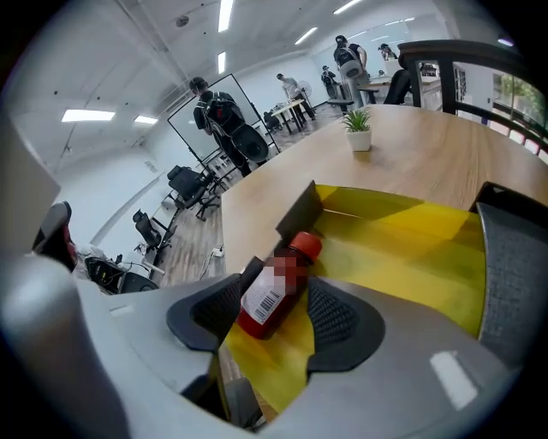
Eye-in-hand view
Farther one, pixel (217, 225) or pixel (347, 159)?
Pixel (217, 225), by depth.

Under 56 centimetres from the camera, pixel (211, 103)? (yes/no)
No.

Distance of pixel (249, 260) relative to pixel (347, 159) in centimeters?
~27.2 centimetres

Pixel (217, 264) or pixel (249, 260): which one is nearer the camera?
The closer one is pixel (249, 260).

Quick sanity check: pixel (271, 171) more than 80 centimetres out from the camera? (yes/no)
No.

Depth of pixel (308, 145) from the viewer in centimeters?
The depth is 36.7 centimetres.

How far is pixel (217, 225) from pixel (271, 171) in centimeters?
Close to 194.1 centimetres.

